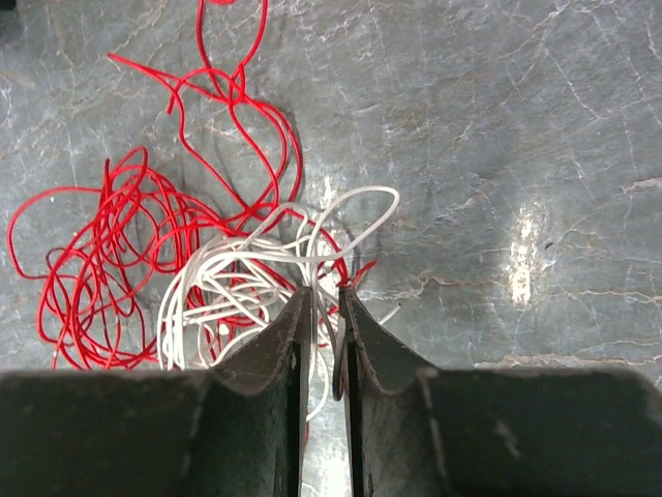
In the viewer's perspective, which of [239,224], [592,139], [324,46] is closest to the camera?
[592,139]

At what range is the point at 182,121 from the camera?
20.0 cm

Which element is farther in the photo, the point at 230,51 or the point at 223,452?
the point at 230,51

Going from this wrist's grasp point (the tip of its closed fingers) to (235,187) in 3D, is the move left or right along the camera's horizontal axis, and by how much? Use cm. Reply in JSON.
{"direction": "left", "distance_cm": 4.4}

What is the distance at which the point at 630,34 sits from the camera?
135mm

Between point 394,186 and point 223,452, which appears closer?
point 223,452

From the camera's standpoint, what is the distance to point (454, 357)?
175 mm

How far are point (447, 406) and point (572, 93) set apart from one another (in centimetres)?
15.0

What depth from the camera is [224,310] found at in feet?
0.686

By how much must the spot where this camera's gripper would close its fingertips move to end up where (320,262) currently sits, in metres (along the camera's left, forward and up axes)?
(0.002, 0.034, 0.012)

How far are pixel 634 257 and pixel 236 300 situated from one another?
0.547 ft

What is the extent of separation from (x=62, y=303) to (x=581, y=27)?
0.303 m

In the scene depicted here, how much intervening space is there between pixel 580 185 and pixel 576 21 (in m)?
0.057

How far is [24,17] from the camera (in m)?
0.224

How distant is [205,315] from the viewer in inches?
8.04

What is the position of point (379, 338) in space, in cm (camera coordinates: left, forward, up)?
(-1.2, 9.8, -2.1)

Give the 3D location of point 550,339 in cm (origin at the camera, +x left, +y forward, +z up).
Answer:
(-8.8, 16.0, -3.6)

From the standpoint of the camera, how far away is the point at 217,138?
19.6 cm

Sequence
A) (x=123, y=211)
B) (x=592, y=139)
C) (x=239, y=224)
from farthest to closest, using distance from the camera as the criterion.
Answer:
(x=123, y=211), (x=239, y=224), (x=592, y=139)

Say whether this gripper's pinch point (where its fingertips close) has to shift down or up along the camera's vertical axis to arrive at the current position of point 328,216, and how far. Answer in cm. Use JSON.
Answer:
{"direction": "up", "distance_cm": 3.3}

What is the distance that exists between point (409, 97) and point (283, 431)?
0.136 m

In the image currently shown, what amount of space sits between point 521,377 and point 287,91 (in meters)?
0.170

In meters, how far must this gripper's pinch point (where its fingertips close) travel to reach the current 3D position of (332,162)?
0.064

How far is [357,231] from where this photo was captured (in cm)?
18.0

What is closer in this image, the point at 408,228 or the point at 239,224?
the point at 408,228

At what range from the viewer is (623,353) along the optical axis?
152 mm

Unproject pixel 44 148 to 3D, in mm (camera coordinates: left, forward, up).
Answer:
(168, 237, 60)
